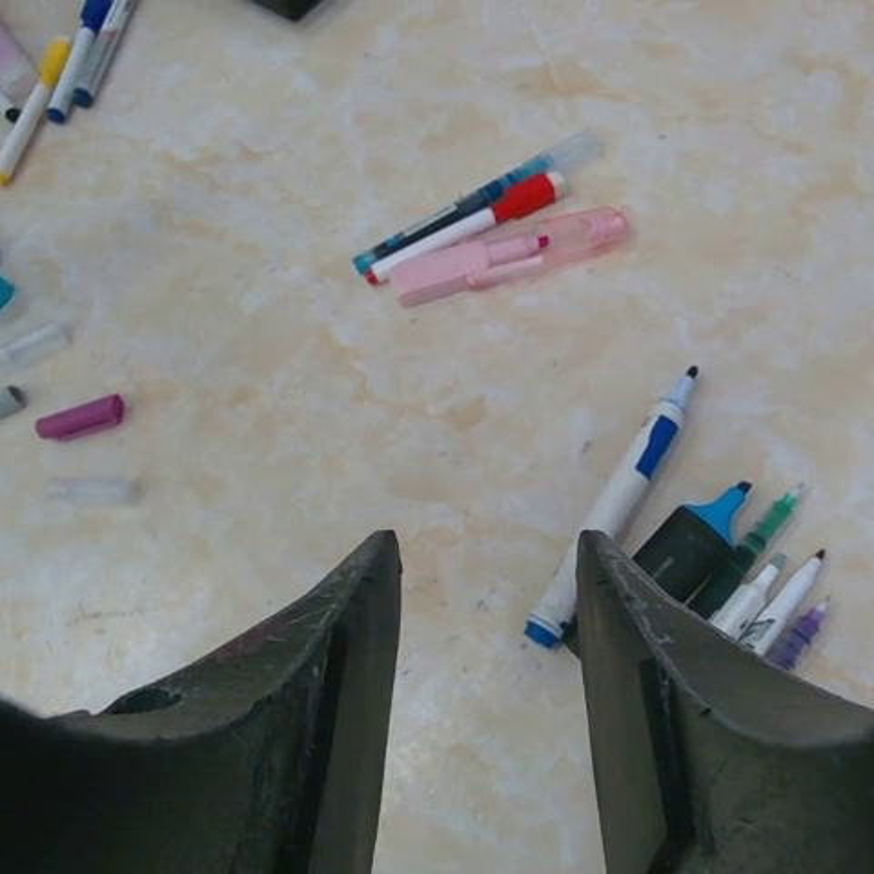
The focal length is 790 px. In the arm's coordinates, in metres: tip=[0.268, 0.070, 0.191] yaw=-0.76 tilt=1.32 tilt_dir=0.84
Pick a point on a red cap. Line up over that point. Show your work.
Red cap: pixel (534, 192)
Where the gripper would land: (547, 690)
Gap right in the image ≈ 0.001 m
Gap up in the image ≈ 0.240 m
Image right, in the arm's axes = (cos(yaw), sin(yaw)) = (cos(-0.76), sin(-0.76)) = (0.725, -0.689)
Image up, in the arm's axes = (-sin(yaw), cos(yaw)) = (0.689, 0.725)
Move = gap right × image right + gap up × image up = 0.001 × (0.725, -0.689) + 0.240 × (0.689, 0.725) = (0.166, 0.173) m
Goal = tip + move = (0.268, 0.070) + (0.166, 0.173) = (0.434, 0.243) m
Length of the move = √(0.166² + 0.173²) = 0.240 m
Lined up already (within 0.02 m)? 0.240 ≥ 0.02, so no
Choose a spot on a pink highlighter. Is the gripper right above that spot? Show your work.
Pink highlighter: pixel (496, 259)
Where the gripper would land: (547, 690)
Gap right in the image ≈ -0.019 m
Gap up in the image ≈ 0.201 m
Image right, in the arm's axes = (cos(yaw), sin(yaw)) = (cos(-0.76), sin(-0.76)) = (0.725, -0.689)
Image up, in the arm's axes = (-sin(yaw), cos(yaw)) = (0.689, 0.725)
Move = gap right × image right + gap up × image up = -0.019 × (0.725, -0.689) + 0.201 × (0.689, 0.725) = (0.125, 0.159) m
Goal = tip + move = (0.268, 0.070) + (0.125, 0.159) = (0.393, 0.229) m
Length of the move = √(0.125² + 0.159²) = 0.202 m
Lined up (within 0.02 m)? 0.202 ≥ 0.02, so no
